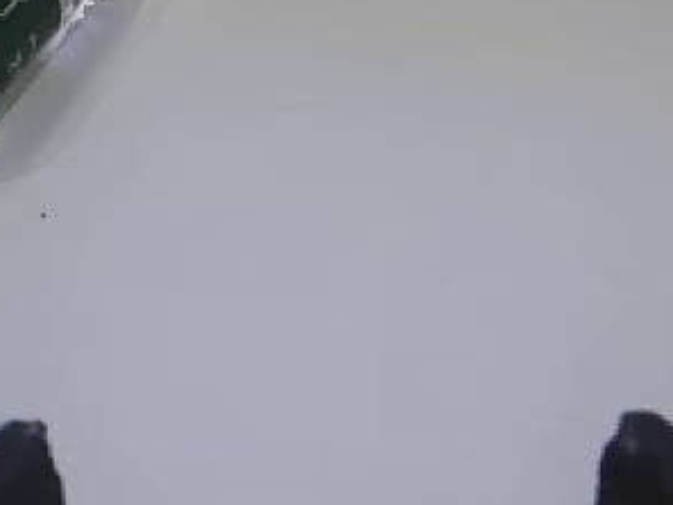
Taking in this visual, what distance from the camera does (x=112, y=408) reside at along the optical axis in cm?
36.6

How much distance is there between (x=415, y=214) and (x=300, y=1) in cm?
12.7

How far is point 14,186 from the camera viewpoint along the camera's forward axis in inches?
16.45

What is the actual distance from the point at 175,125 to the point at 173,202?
40 millimetres

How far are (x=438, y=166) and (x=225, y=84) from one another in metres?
0.095

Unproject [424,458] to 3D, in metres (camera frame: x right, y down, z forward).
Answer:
(0.029, 0.067, 0.363)

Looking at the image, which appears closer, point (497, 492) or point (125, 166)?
point (497, 492)

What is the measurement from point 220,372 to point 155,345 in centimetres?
2.5

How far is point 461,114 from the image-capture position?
17.88 inches

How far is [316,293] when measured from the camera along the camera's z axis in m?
0.398

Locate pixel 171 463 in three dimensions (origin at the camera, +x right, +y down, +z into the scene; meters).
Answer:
(-0.053, 0.067, 0.357)

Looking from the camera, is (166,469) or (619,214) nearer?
(166,469)

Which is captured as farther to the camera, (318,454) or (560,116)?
(560,116)

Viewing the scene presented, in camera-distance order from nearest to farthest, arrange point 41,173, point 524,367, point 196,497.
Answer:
point 196,497, point 524,367, point 41,173

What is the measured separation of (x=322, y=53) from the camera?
0.471m

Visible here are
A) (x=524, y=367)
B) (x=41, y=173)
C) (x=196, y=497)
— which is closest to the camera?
(x=196, y=497)

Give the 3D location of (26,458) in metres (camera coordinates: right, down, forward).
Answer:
(-0.029, 0.019, 0.104)

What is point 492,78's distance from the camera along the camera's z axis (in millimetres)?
468

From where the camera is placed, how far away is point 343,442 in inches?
14.34

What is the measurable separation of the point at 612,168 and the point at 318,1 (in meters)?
0.150

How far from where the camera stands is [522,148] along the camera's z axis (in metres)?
0.445

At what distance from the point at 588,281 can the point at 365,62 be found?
0.448 feet

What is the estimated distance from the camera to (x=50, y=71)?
1.493ft
